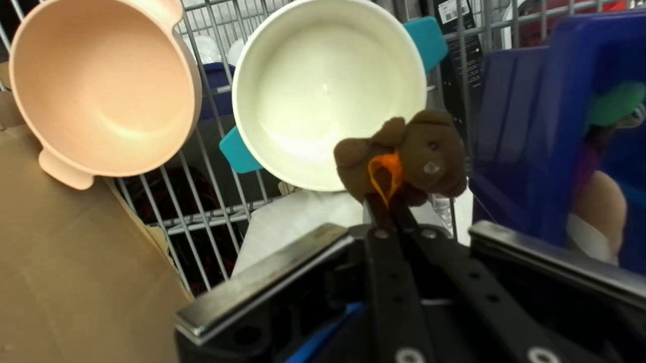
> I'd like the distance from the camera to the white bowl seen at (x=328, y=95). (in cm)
Its depth is about 30.0 cm.
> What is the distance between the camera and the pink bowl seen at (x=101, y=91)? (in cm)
Its depth is about 29.0 cm.
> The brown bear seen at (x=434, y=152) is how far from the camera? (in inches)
The depth is 6.0 in.
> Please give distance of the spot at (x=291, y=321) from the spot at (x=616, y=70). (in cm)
Around 22.2 cm.
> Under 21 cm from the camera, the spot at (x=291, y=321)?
yes
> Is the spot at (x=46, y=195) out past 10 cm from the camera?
yes
